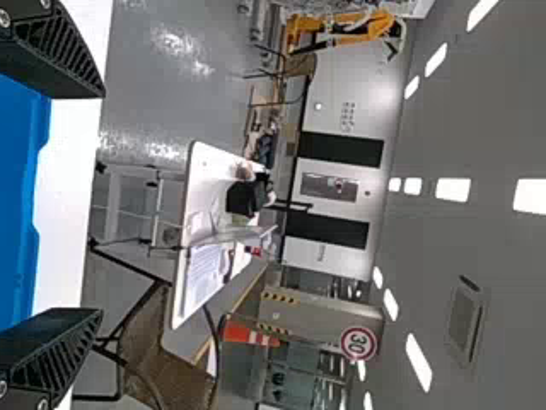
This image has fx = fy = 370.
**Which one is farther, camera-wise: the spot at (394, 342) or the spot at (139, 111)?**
the spot at (394, 342)

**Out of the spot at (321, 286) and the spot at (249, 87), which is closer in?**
the spot at (249, 87)

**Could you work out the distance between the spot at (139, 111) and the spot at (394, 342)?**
about 5.97 m

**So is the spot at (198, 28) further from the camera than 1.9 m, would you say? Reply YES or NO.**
YES

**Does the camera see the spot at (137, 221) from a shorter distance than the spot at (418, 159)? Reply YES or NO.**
YES

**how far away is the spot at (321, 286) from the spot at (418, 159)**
about 4.02 m

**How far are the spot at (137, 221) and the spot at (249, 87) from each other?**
about 2.65 m

